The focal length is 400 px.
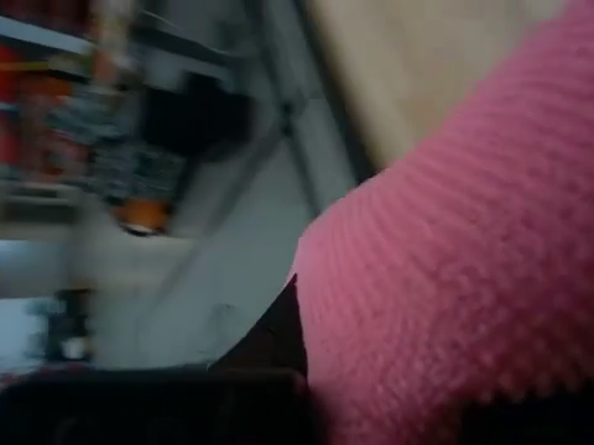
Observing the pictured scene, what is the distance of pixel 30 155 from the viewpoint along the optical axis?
277.3 centimetres

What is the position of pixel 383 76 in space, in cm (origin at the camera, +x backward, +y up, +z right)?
(-31.1, 11.3, 6.6)

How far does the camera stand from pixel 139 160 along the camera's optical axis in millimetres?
2970

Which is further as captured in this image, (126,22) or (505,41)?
(126,22)

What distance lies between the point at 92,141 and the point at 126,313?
2.636 m

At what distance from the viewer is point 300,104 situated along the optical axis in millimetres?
1995

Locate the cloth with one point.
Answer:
(496, 249)

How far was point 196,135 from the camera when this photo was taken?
92.18 inches

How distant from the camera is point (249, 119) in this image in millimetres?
2459

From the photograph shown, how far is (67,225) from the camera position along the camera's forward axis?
486.0 cm

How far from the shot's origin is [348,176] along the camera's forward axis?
12.39 inches

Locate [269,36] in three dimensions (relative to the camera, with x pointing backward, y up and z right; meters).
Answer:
(-2.288, 1.065, -0.162)

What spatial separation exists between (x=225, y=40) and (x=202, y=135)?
895 millimetres

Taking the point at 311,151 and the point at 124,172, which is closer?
the point at 311,151

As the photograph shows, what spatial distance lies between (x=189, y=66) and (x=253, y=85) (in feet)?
2.101

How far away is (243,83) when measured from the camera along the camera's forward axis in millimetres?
2546

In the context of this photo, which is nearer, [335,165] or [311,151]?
[335,165]

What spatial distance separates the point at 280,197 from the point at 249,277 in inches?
21.77
